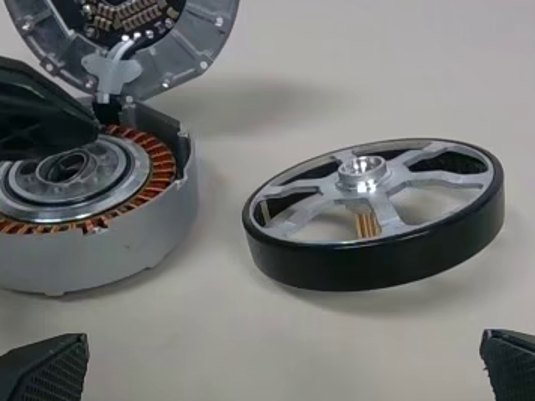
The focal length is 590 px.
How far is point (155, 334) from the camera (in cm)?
18.2
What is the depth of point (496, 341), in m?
0.096
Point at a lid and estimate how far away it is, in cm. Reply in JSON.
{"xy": [123, 11], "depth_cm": 22.2}
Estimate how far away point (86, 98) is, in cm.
25.1
